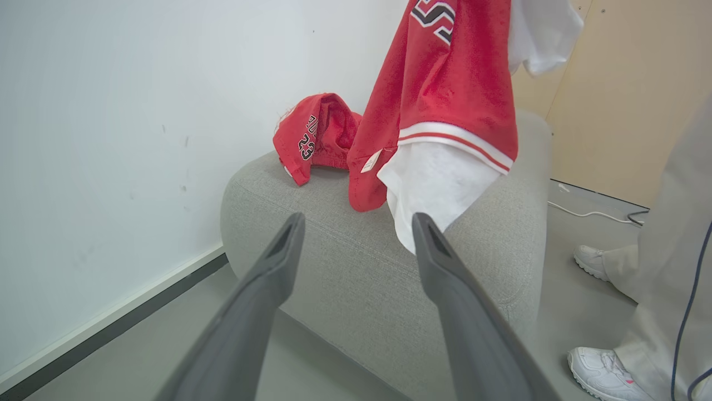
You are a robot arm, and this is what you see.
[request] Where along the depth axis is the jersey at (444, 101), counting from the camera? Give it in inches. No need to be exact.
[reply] 10 in
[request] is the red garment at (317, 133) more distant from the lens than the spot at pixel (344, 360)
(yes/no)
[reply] no
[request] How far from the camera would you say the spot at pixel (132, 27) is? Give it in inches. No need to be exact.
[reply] 16 in
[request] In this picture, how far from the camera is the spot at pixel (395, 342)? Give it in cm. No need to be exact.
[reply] 38 cm
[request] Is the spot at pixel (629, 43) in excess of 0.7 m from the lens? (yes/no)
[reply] yes
